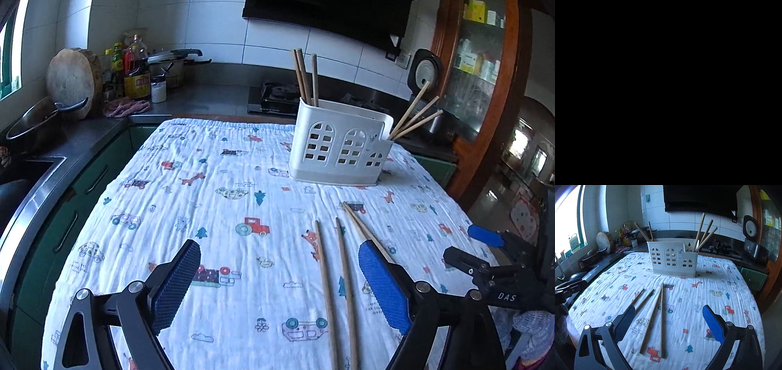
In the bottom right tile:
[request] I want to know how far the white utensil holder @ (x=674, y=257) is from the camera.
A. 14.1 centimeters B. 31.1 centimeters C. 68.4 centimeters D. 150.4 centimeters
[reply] B
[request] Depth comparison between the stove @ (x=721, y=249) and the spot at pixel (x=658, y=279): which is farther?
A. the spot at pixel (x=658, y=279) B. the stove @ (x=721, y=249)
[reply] B
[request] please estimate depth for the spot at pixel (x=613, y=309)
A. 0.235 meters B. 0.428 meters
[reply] A
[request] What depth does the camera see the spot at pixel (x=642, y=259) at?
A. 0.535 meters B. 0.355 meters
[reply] A
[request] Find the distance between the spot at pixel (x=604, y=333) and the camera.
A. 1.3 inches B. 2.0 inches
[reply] B
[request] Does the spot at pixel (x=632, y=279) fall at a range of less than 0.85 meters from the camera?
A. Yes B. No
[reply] A
